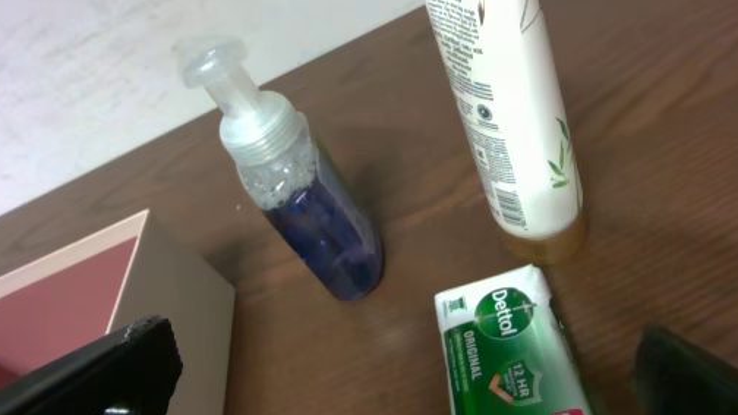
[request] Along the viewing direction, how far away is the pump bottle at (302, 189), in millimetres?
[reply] About 248 mm
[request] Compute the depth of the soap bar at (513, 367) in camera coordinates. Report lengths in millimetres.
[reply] About 203 mm
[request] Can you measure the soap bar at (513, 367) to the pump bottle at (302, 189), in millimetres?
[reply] About 132 mm
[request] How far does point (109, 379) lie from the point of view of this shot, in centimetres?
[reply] About 8.0 cm
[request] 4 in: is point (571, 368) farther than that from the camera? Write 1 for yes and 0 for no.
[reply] 1
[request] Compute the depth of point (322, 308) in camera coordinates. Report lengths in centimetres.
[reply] About 31.1 cm
